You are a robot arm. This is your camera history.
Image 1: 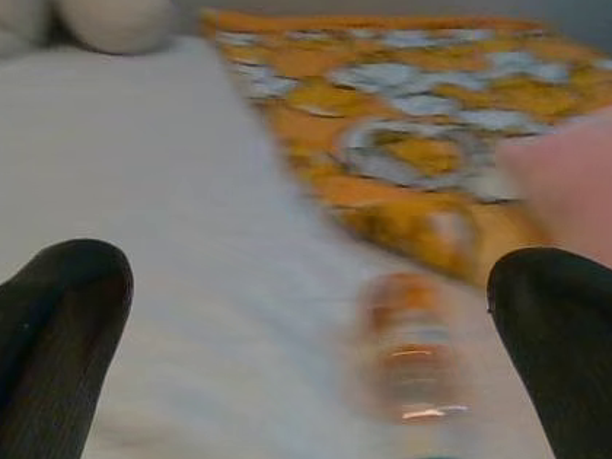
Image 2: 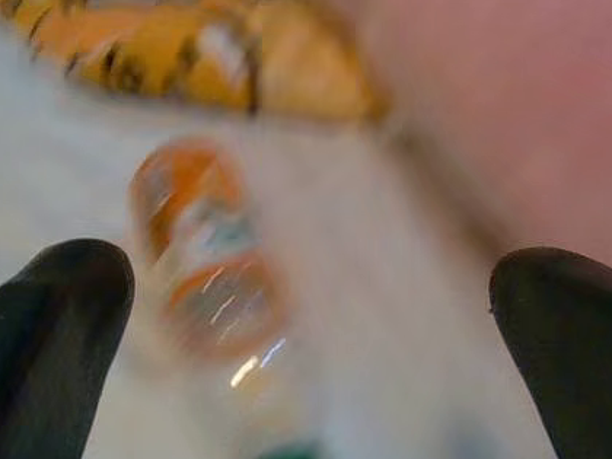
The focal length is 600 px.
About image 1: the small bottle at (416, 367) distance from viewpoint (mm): 358
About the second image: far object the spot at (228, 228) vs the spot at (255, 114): spot at (255, 114)
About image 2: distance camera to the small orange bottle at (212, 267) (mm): 252
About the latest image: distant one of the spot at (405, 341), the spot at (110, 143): spot at (110, 143)
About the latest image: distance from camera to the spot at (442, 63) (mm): 253
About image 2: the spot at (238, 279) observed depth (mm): 249
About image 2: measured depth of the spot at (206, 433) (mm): 245
